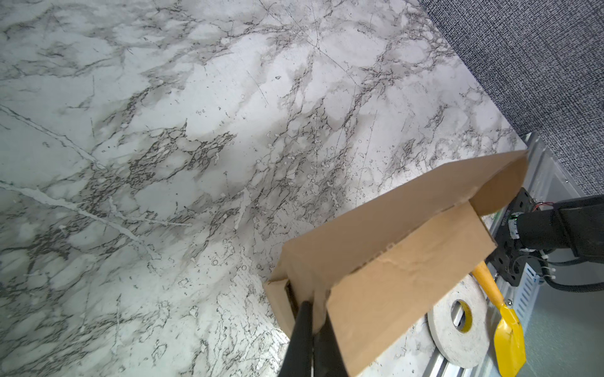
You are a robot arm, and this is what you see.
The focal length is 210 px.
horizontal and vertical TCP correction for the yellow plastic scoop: right 291 mm, down 228 mm
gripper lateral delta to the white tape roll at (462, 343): right 215 mm
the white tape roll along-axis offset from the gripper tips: 113 mm
